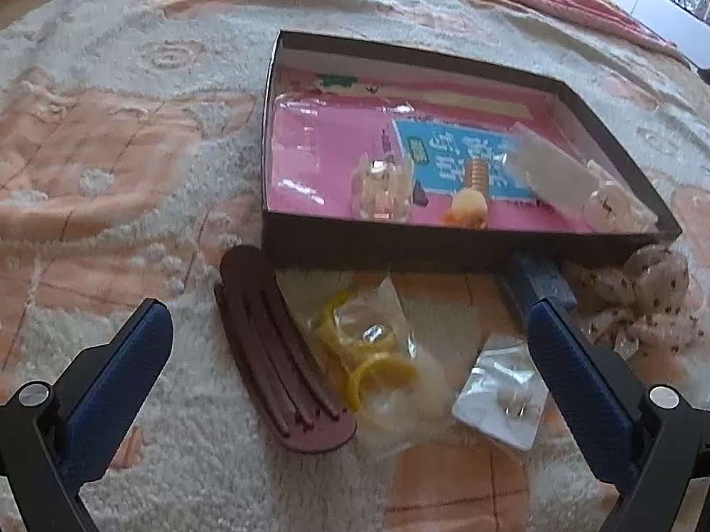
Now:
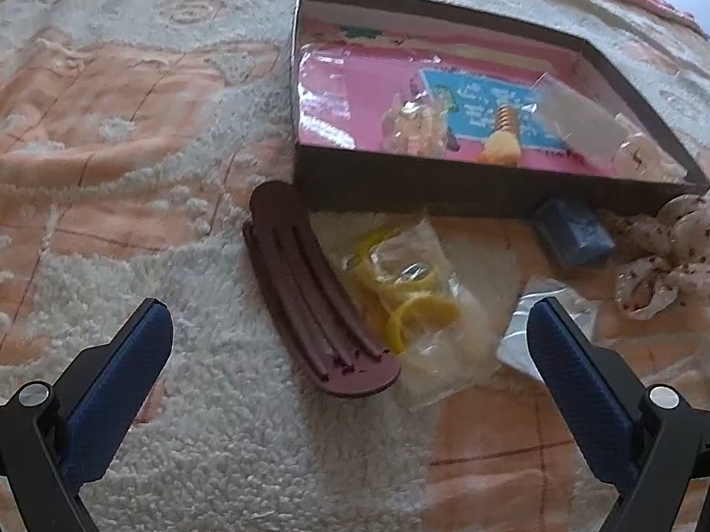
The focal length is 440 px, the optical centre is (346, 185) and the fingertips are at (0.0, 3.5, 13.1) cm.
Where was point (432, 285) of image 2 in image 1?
[391, 347]
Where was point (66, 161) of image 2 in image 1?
[49, 215]
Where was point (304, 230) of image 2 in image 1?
[271, 293]
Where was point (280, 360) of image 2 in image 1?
[247, 415]
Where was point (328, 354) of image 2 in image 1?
[291, 412]
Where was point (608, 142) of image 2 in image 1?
[578, 191]
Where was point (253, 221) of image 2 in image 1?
[223, 284]
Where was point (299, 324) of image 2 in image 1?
[265, 384]
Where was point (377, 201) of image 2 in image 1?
[344, 260]
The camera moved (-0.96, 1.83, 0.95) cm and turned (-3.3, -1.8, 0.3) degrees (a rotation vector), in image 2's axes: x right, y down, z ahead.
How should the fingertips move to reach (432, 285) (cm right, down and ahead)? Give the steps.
Same point in image 1: (391, 347)
Lens distortion: too large to triangulate
Depth by eye ≈ 17.4 cm
Right of the camera ≈ 3.5 cm
Down from the camera ≈ 4.1 cm
Offset = (right, down, depth) − fingertips = (3.5, 4.1, 17.4) − (0.0, 3.5, 13.1) = (3.5, 0.6, 4.3) cm
Is that point where the fingertips would close? no
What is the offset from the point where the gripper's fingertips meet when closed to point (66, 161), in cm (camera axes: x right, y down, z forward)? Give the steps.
Same point in image 1: (49, 215)
Lens distortion: too large to triangulate
Depth by eye ≈ 19.7 cm
Right of the camera ≈ -14.7 cm
Down from the camera ≈ -1.3 cm
Offset = (right, down, depth) − fingertips = (-14.7, -1.3, 19.7) − (0.0, 3.5, 13.1) = (-14.7, -4.8, 6.6) cm
Is that point where the fingertips would close? no
